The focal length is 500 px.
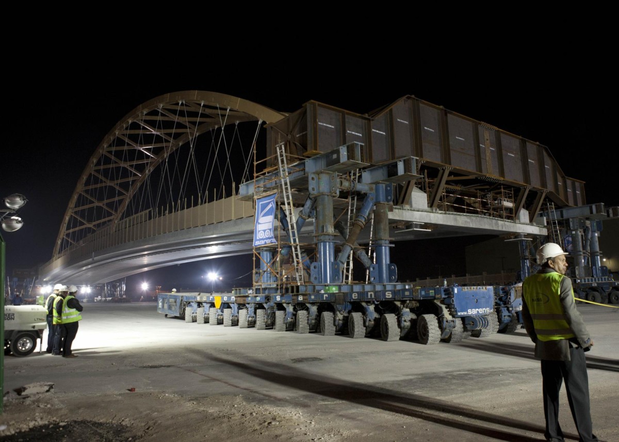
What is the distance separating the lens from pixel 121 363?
10219 mm

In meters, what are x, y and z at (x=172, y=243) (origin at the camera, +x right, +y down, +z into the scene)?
(-12.43, 2.08, 45.22)

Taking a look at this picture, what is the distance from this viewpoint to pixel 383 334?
1366 cm

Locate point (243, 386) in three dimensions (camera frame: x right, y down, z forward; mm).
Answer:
(-982, 2450, 7410)

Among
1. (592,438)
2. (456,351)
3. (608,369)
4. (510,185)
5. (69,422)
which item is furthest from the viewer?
(510,185)

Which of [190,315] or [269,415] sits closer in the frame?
[269,415]

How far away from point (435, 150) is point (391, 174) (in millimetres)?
4962

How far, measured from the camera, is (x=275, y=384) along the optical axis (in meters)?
7.56

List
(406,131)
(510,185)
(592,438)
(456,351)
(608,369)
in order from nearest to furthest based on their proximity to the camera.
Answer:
1. (592,438)
2. (608,369)
3. (456,351)
4. (406,131)
5. (510,185)

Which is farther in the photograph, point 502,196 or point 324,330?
point 502,196

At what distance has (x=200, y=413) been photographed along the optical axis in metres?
5.65

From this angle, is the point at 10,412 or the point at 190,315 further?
the point at 190,315

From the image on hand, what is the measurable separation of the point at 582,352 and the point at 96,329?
780 inches

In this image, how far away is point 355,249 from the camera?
2202cm

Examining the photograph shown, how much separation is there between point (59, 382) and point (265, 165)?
25.4 metres

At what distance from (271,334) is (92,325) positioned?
1139 centimetres

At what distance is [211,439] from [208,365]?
200 inches

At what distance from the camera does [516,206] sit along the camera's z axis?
3081 cm

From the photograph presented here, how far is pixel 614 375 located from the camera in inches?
310

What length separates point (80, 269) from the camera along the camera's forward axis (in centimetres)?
7388

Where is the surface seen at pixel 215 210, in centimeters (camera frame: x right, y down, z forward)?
(-674, -76, 3600)

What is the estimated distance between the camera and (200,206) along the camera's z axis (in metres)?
37.7

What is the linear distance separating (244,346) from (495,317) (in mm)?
6873
